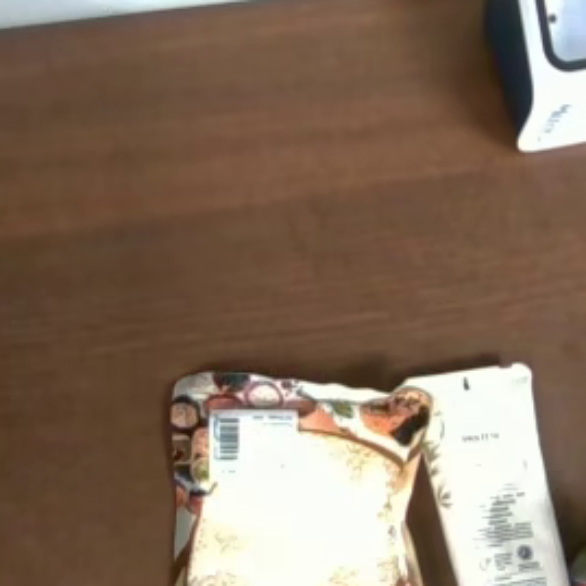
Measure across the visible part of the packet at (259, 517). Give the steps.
Physical span ≈ 12.7 cm
Edge pixels: (175, 517), (404, 517)
Span in pixels = 404 - 175 = 229 px
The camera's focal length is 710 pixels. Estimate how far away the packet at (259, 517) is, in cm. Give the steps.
Depth = focal length * physical span / span in pixels = 710 * 12.7 / 229 = 39.4 cm
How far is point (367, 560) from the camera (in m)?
0.38
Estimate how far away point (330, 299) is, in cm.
44.3
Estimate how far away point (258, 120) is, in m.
0.47
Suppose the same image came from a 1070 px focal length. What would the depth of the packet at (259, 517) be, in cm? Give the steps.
Depth = focal length * physical span / span in pixels = 1070 * 12.7 / 229 = 59.3 cm
